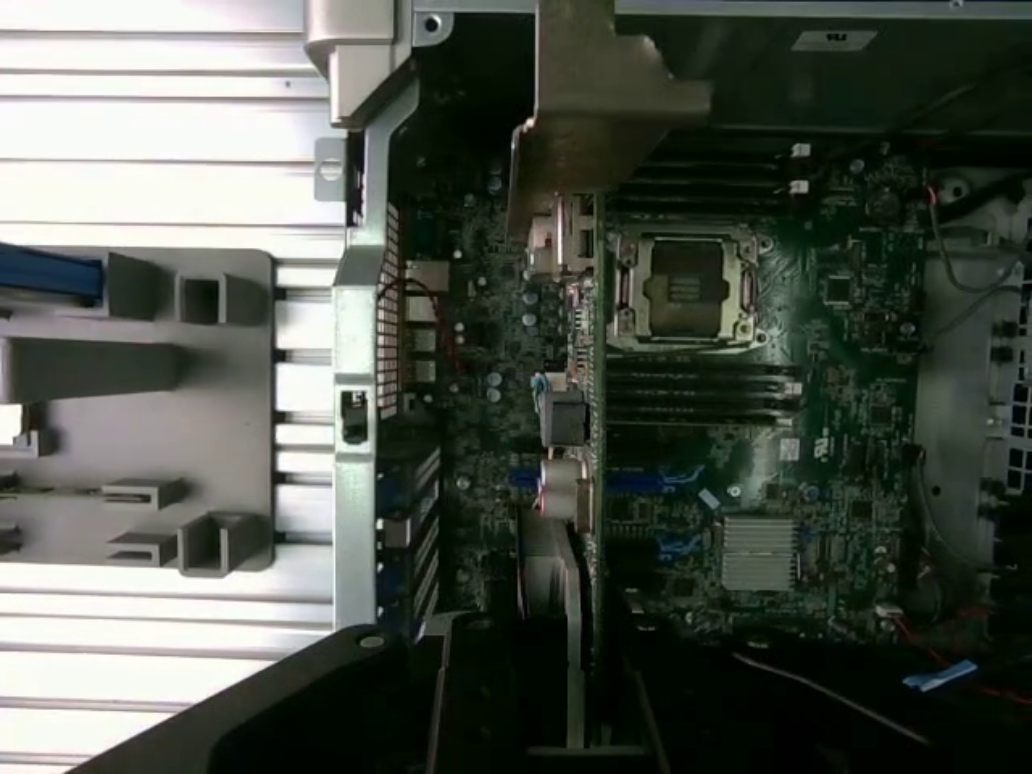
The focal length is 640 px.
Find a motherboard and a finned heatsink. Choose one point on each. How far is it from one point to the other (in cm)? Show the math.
Motherboard: pixel (807, 420), depth ≈ 38.2 cm
Finned heatsink: pixel (757, 553), depth ≈ 38.2 cm
Difference across the image ≈ 8.6 cm
Depth difference = 38.2 - 38.2 = 0.0 cm
Straight-line distance = sqrt(difference across the image^2 + depth difference^2) = sqrt(8.6^2 + 0.0^2) = 8.6 cm
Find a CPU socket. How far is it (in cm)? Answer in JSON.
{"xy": [700, 286], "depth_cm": 37.5}
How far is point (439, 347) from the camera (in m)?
0.377
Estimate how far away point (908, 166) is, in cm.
37.1
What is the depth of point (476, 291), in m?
0.381
